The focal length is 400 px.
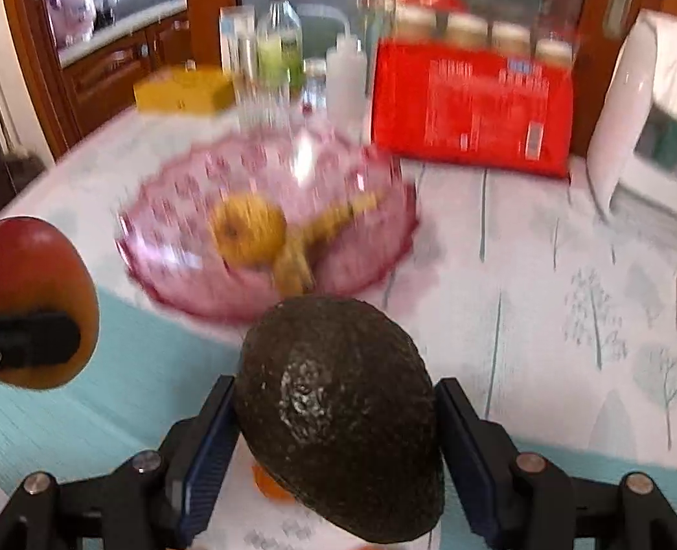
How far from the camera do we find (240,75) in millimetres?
624

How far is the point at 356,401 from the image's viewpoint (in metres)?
0.09

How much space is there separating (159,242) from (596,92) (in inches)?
25.38

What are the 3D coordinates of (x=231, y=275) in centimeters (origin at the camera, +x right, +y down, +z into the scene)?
(-10.4, 0.1, 37.5)

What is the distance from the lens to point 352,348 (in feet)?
0.33

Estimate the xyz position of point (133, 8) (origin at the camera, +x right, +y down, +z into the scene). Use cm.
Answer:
(-85.6, -112.3, 121.7)

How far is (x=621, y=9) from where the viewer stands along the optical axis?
0.38 m

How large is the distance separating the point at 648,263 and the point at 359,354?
20.23 inches

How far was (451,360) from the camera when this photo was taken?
325 millimetres

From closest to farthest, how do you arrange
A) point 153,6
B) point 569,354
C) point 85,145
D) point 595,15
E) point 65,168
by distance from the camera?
point 569,354
point 595,15
point 65,168
point 85,145
point 153,6

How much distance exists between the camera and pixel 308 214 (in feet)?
1.40

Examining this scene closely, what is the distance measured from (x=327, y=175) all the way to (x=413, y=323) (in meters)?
0.19

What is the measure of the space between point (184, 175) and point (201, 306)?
0.19 meters

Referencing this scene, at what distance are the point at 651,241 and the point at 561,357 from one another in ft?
0.96

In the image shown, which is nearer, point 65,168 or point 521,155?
point 521,155

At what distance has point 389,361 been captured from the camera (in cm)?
10.0

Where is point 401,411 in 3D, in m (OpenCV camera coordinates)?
(0.016, 0.034, 0.093)

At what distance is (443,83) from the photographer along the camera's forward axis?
1.435 ft

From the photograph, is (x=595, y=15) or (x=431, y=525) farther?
(x=595, y=15)

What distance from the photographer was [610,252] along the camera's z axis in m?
0.42

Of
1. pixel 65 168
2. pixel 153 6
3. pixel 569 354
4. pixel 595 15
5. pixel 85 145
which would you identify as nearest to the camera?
pixel 569 354

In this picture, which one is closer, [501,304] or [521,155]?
[501,304]
